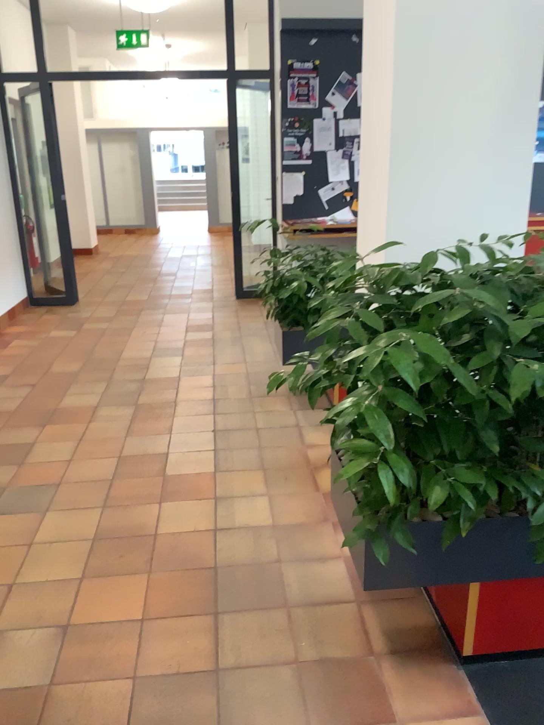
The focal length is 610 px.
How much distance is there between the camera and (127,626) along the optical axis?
204 centimetres

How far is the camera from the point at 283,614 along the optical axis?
2.08 metres

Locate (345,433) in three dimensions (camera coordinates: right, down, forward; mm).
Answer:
(186, 196, 1504)

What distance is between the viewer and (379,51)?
7.67 feet

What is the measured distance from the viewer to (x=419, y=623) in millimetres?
2016

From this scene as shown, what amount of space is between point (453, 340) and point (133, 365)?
339 cm

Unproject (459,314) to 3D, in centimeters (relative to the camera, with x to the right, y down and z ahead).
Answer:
(49, -10, 156)

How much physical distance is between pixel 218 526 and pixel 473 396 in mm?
1461

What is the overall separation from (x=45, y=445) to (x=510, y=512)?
8.44 ft

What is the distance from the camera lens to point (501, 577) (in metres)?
1.75

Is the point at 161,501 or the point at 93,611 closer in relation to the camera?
the point at 93,611

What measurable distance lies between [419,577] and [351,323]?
29.8 inches

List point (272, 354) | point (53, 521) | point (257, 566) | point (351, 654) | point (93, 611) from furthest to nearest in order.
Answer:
point (272, 354), point (53, 521), point (257, 566), point (93, 611), point (351, 654)

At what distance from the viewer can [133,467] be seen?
10.2ft

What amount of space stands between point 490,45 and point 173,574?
233cm

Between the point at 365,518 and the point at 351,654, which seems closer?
the point at 365,518

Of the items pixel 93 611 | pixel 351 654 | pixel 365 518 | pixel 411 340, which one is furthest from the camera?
pixel 93 611

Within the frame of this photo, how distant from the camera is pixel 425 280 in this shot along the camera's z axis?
5.69 ft

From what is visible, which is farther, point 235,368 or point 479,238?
point 235,368

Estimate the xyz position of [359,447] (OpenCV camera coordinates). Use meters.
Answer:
(0.21, 0.22, 1.46)

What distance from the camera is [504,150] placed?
239cm

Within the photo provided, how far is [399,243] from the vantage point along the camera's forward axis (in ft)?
7.57

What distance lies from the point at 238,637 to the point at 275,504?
0.82 meters
